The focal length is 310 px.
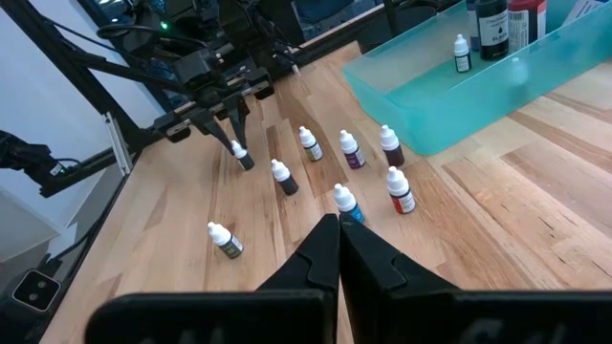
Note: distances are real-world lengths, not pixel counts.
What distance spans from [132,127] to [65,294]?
428 mm

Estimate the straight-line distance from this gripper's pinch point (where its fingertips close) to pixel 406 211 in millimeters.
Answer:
192

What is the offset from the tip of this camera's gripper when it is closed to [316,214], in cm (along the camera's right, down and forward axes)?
(-0.5, 2.6, 22.5)

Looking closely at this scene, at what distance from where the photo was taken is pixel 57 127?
219.1cm

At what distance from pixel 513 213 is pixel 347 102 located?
0.308 meters

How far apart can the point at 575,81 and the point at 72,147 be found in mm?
2802

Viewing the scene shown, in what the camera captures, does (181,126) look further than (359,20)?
No

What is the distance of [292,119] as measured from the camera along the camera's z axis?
1.755 feet

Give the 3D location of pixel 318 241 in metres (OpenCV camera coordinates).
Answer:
(0.002, 0.018, 0.081)

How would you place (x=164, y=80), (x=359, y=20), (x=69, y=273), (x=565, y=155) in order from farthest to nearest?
1. (x=359, y=20)
2. (x=164, y=80)
3. (x=69, y=273)
4. (x=565, y=155)

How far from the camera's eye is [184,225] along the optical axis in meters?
0.422

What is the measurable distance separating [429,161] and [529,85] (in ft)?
0.433

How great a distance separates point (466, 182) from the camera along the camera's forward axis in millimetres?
284

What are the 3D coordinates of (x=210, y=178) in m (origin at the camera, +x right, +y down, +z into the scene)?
(-0.161, 0.008, 0.497)

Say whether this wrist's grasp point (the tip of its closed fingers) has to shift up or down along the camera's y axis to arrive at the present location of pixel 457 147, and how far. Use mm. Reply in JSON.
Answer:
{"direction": "up", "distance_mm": 45}

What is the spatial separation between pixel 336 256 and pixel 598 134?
314 mm

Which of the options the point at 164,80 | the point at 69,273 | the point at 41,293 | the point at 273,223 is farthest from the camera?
the point at 164,80

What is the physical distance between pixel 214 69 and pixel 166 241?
243 mm

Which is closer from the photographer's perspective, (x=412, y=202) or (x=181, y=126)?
(x=412, y=202)

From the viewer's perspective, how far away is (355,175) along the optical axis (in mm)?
356

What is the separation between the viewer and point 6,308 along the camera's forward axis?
352mm

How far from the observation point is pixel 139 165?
0.679m

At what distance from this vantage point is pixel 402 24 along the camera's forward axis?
0.620 m

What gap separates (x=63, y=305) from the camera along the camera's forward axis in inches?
15.55

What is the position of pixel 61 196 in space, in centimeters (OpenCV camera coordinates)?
(-59.7, 5.6, 73.3)

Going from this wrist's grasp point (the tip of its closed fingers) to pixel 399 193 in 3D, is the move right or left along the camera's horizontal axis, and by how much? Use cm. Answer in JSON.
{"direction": "right", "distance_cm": 6.7}

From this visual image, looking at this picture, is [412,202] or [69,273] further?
[69,273]
